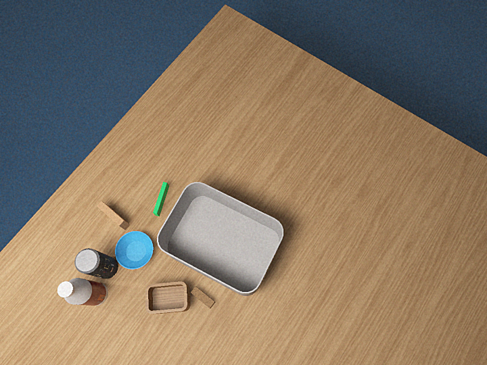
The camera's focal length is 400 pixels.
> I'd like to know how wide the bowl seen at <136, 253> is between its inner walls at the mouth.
Approx. 87 mm.
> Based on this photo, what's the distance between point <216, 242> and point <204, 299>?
Approx. 137 mm.
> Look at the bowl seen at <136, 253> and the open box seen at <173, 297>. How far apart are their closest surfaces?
Approx. 50 mm.
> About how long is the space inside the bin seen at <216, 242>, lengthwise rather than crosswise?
Approx. 243 mm.
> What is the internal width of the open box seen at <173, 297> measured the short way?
Approx. 52 mm.
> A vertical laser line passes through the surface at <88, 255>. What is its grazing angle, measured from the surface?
Approx. 90 deg.
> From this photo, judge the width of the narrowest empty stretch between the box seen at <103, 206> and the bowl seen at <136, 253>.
Approx. 16 mm.
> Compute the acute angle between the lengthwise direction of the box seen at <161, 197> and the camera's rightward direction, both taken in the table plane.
Approx. 76 deg.
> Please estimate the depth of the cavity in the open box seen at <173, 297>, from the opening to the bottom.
Approx. 43 mm.
